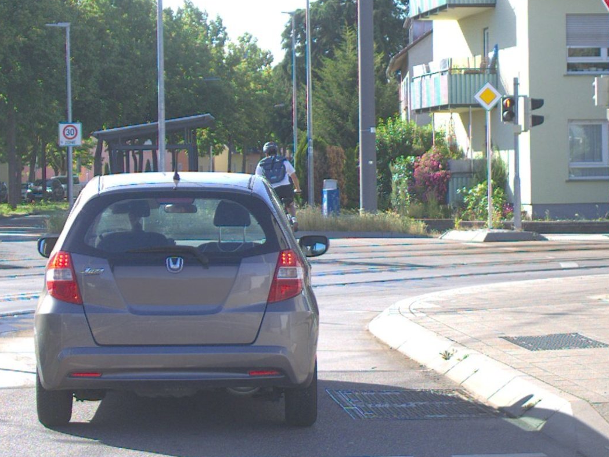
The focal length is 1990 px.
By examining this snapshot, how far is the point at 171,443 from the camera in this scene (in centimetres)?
1138

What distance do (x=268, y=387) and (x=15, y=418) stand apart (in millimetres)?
2142

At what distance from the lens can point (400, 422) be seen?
40.8ft

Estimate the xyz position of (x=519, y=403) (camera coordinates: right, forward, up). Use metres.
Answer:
(1.40, 13.00, -1.13)

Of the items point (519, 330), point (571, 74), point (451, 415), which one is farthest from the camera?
point (571, 74)

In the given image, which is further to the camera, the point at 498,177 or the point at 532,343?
the point at 498,177

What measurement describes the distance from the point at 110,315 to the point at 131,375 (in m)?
0.35

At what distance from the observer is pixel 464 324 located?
1800cm

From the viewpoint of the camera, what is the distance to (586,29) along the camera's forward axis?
52121 mm

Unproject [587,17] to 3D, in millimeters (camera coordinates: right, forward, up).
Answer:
(7403, 52092, 5470)

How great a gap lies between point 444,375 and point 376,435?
3.51 m

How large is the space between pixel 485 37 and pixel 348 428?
4698cm

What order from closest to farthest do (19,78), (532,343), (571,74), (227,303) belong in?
(227,303) → (532,343) → (571,74) → (19,78)

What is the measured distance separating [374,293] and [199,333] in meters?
13.6

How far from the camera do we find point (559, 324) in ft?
57.3

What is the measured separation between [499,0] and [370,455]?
4486 centimetres

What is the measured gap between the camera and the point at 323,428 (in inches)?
449

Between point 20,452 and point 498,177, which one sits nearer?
point 20,452

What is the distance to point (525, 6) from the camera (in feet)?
177

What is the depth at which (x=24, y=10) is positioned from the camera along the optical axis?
2596 inches

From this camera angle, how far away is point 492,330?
56.4ft

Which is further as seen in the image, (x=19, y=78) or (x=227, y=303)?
(x=19, y=78)

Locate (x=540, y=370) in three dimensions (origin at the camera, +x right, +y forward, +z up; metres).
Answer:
(1.65, 13.95, -0.98)
